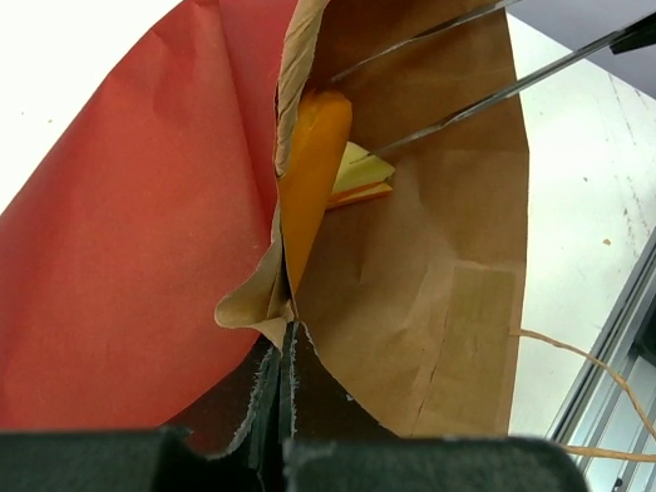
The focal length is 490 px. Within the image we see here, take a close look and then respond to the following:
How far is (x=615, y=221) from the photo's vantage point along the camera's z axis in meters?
0.487

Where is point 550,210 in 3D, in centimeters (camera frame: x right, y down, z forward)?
(21.8, -3.5, 48.2)

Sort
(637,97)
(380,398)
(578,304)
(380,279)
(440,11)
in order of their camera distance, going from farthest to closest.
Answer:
(637,97)
(578,304)
(380,279)
(380,398)
(440,11)

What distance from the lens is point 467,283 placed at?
33.7 cm

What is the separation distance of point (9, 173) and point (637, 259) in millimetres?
574

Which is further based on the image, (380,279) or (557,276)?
(557,276)

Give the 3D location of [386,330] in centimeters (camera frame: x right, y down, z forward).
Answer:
(4.1, 5.9, 34.0)

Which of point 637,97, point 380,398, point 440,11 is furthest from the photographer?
point 637,97

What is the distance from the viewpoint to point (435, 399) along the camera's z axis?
0.993 feet

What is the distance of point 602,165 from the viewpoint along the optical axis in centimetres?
52.8

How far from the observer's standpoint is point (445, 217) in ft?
1.114

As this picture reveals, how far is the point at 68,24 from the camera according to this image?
1.662 feet

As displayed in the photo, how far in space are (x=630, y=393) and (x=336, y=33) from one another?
34.7 cm

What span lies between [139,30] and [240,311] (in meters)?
0.491

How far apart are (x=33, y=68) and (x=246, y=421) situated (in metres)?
0.520

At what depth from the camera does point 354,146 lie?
1.047 ft

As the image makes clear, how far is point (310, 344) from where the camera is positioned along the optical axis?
0.122m

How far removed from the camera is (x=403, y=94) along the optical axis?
0.292 meters

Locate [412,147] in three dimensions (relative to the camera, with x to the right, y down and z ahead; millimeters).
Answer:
(55, -64, 321)

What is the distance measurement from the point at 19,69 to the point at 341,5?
380 mm

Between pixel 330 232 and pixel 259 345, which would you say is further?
pixel 330 232

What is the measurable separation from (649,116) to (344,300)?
1.573ft

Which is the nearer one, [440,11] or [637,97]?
[440,11]
